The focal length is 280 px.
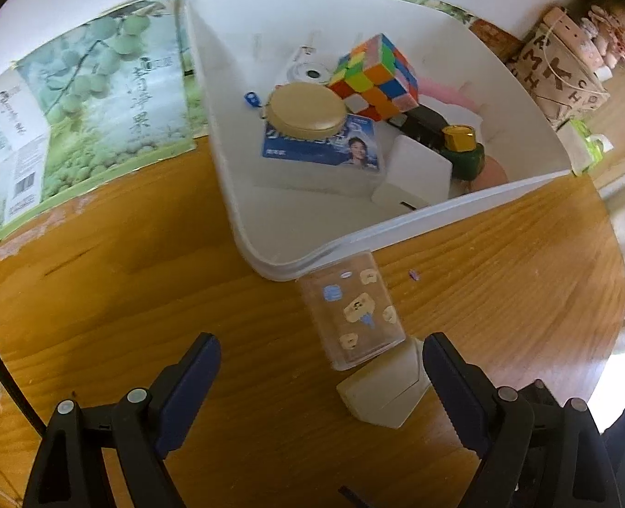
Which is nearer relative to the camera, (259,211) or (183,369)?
(183,369)

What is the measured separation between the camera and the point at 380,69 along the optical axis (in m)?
0.17

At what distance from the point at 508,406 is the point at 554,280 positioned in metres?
0.29

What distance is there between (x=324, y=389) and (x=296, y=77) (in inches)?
9.50

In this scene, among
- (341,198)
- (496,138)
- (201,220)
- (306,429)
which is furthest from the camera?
(496,138)

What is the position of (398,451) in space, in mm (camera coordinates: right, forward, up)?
(61, 159, -141)

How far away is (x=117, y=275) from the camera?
0.521 feet

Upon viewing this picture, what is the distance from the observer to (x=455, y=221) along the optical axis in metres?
0.23

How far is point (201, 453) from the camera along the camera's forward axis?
0.14 meters

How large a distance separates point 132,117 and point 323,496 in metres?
0.34

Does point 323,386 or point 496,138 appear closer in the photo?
point 323,386

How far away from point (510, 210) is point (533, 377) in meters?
0.18

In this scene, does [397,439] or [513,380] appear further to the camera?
[513,380]

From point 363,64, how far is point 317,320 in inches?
7.48

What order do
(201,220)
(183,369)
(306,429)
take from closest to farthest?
(183,369) < (306,429) < (201,220)

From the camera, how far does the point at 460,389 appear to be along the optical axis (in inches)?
2.92

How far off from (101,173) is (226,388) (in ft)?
0.63

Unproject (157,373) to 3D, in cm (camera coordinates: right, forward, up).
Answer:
(-9.8, 14.7, -7.4)

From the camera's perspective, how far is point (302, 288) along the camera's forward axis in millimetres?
166

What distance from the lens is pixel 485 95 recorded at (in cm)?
24.8

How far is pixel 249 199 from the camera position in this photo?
190 millimetres

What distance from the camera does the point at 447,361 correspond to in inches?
3.39

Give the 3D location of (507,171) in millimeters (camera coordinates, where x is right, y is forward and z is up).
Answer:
(225, 260, 97)
